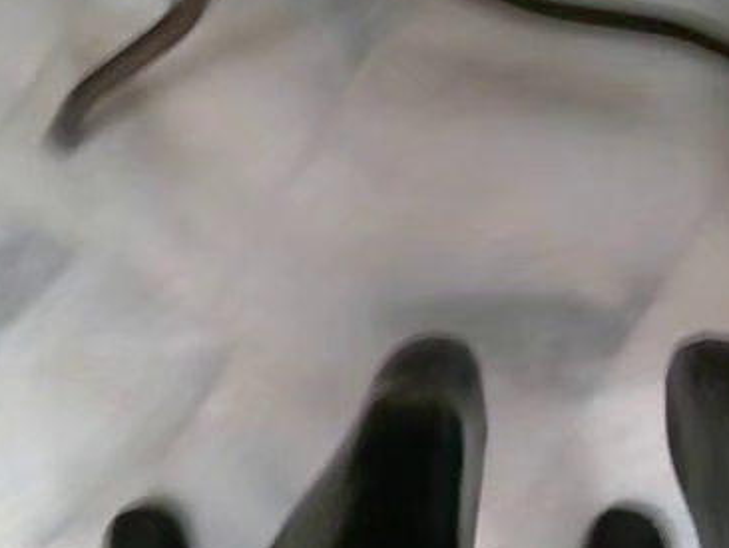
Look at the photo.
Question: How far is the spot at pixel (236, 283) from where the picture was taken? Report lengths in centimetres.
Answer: Approximately 70.9 centimetres.

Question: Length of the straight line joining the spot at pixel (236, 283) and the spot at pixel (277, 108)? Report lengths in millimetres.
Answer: I'd say 167 millimetres.

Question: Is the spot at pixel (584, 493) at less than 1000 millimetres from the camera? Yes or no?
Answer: Yes

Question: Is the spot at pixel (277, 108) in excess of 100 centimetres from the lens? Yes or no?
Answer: No

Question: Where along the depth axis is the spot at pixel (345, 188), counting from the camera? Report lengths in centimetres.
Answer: Its depth is about 70.7 centimetres.

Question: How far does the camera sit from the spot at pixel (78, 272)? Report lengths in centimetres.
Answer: The camera is 75.4 centimetres from the spot at pixel (78, 272).

